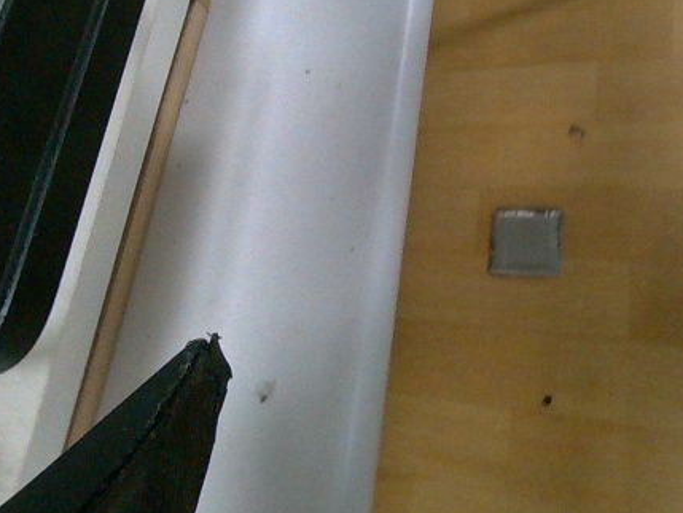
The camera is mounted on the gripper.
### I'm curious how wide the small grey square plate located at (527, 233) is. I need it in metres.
roughly 0.113 metres

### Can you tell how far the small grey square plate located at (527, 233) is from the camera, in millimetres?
roughly 1059 millimetres

